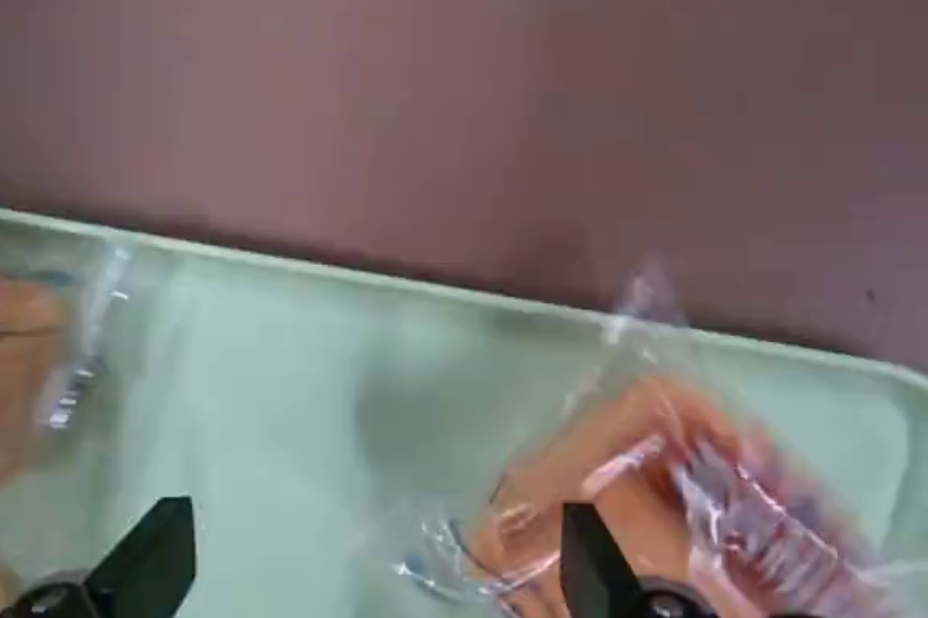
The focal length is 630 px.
**How long is a straight line from the fingertips to the green tray near <299, 394>? I need it in cm.**
roughly 5.9 cm

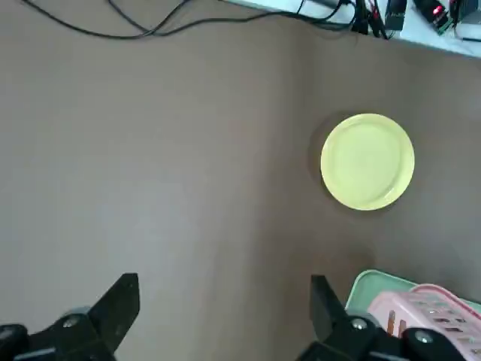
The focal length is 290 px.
**How long is a straight line from the fingertips to the pink basket near <456, 319>? I need it in cm.**
roughly 32.7 cm

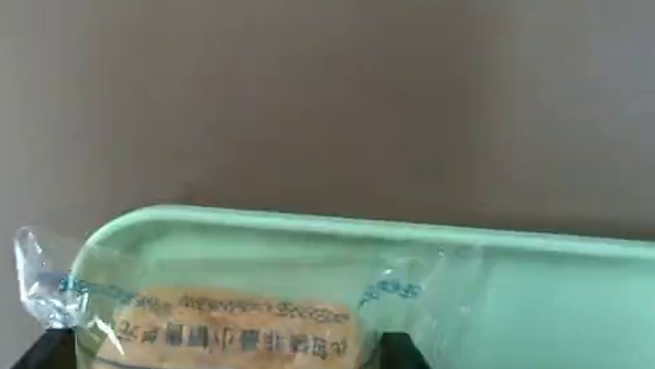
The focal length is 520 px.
**How long is a straight line from the fingertips to the green tray near <570, 341>? I need it in cm.**
roughly 10.1 cm

